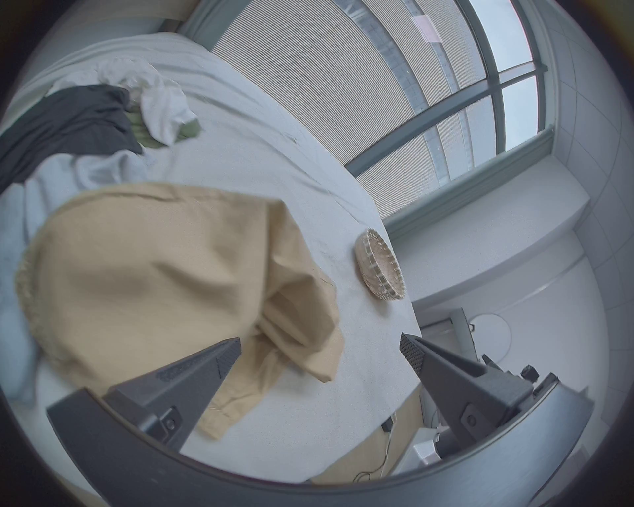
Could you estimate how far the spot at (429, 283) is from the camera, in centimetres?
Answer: 158.0 cm
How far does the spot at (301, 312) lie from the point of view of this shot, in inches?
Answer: 6.4 in
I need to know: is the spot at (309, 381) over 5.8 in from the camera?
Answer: yes
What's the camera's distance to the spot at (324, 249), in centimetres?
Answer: 44.1 cm
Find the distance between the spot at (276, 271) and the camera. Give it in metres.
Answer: 0.143 m
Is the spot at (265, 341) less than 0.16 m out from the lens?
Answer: no
